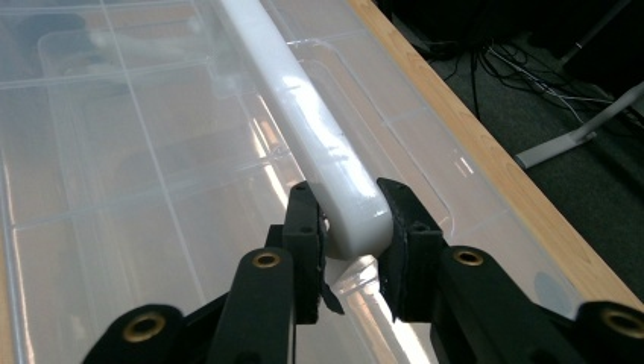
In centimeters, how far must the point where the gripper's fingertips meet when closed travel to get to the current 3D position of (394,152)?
28.1

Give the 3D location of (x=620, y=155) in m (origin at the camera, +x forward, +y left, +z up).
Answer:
(1.469, -1.341, 0.120)

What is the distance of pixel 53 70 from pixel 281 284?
36.8 cm

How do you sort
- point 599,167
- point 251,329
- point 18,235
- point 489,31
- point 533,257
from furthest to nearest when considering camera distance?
1. point 489,31
2. point 599,167
3. point 533,257
4. point 18,235
5. point 251,329

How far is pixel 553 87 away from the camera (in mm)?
1627

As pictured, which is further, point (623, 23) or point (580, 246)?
point (623, 23)

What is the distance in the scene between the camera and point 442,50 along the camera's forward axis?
1.559 meters

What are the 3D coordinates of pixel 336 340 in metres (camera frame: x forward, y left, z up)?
(0.270, -0.012, -0.130)

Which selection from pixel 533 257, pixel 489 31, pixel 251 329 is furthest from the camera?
pixel 489 31

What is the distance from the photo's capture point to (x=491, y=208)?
371 mm

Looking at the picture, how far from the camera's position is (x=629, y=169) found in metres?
1.435

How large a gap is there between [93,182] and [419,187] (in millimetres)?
314

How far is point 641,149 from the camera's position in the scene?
59.49 inches

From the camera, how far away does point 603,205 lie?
1307 millimetres

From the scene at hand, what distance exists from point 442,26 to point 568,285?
1.440 m

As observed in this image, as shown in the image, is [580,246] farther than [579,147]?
No

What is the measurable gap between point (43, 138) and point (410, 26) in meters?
1.687

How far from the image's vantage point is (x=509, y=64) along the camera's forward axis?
1.653 meters

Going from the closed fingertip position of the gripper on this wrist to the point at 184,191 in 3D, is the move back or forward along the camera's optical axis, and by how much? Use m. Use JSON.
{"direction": "forward", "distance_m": 0.178}

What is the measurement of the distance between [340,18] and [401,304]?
498mm

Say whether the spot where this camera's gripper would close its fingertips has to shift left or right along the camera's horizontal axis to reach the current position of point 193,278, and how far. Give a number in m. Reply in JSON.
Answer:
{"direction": "left", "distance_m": 0.111}

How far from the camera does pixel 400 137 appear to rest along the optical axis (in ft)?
1.292

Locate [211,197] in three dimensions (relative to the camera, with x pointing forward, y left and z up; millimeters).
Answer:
(292, 97, -14)

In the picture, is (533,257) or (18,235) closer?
(18,235)

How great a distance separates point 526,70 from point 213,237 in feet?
6.165

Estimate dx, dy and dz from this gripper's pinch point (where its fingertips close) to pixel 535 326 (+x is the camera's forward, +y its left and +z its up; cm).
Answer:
(-6.0, -2.5, -1.7)

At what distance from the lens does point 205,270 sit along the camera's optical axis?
0.268 m
